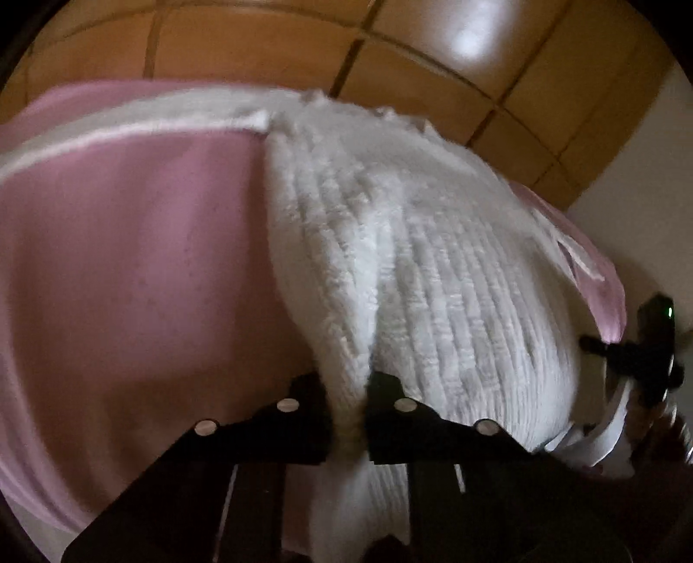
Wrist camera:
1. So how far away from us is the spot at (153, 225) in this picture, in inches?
5.2 inches
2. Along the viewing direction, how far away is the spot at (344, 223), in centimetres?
14.5 centimetres
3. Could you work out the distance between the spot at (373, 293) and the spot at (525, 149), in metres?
0.836 metres
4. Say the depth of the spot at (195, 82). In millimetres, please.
311 millimetres
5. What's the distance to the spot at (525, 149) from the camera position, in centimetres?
59.8 centimetres
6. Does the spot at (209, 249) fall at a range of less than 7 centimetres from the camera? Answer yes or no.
no
